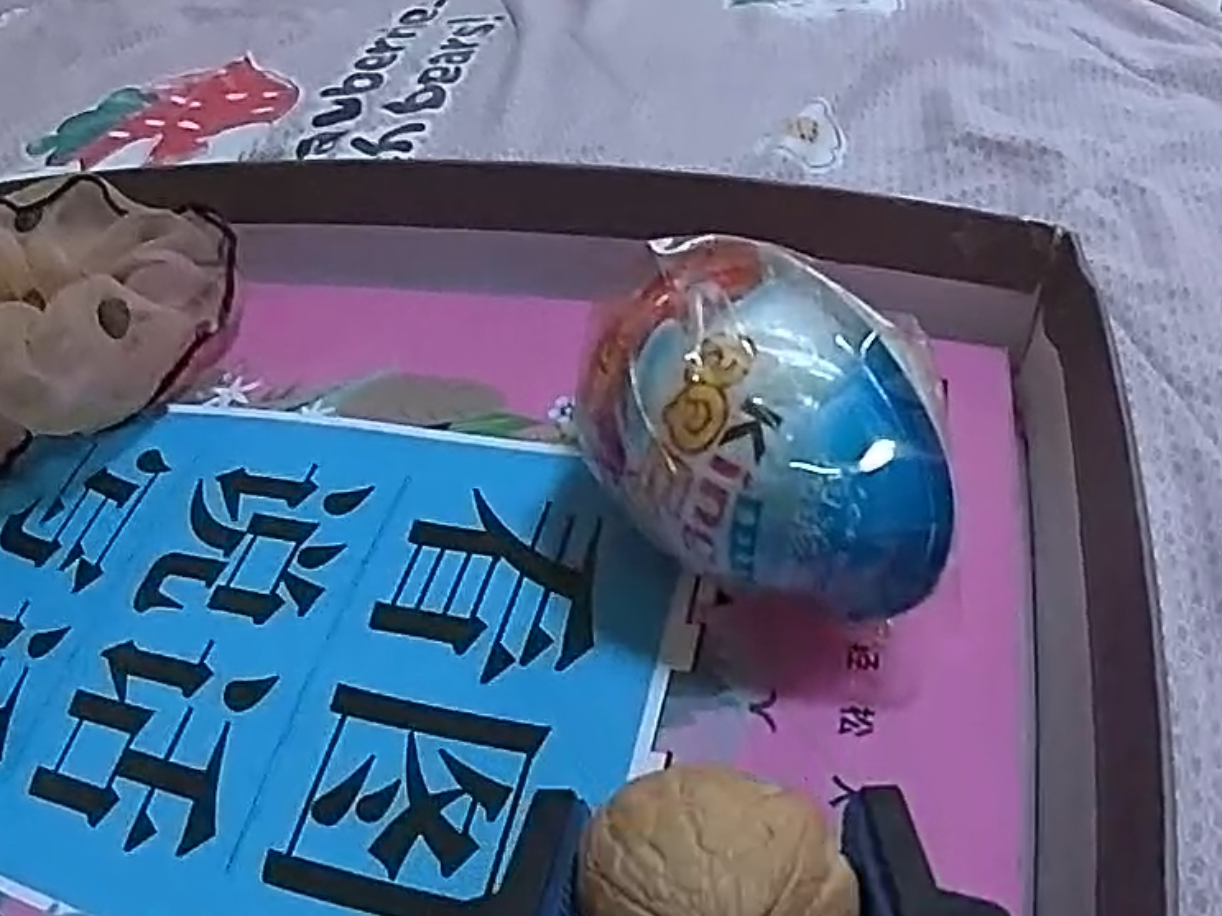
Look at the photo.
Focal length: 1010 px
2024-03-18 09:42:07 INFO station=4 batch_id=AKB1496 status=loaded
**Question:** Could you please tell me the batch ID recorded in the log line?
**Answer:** AKB1496

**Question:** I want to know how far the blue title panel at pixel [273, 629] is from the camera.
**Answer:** 166 mm

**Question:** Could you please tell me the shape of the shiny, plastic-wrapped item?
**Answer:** Egg-shaped

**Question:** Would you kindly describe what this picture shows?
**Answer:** A gripper holds a walnut over a shallow box containing a pink and blue book with Chinese characters, a wrapped toy egg and a beige fabric item, all on a pale patterned cloth.

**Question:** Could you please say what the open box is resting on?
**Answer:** The box is on a pale patterned cloth.

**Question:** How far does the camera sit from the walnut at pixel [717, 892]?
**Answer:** 98 mm

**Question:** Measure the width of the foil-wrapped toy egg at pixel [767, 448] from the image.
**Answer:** 62 mm

